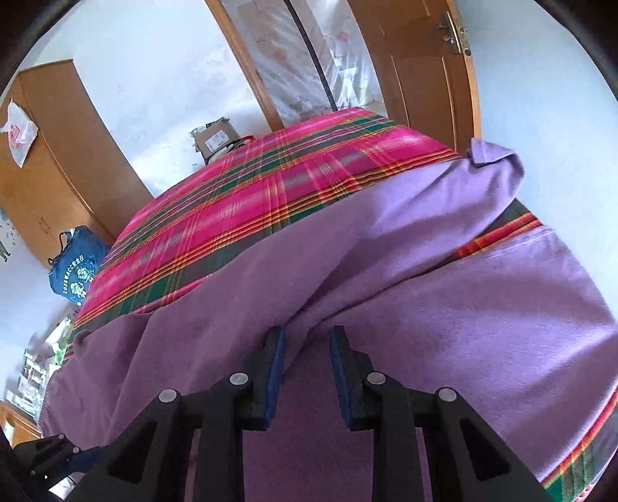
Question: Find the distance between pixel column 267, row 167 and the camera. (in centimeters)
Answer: Its depth is about 36.3 cm.

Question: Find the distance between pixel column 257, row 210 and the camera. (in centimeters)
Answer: Its depth is about 27.1 cm.

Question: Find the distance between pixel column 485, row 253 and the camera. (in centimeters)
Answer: Its depth is about 12.5 cm.

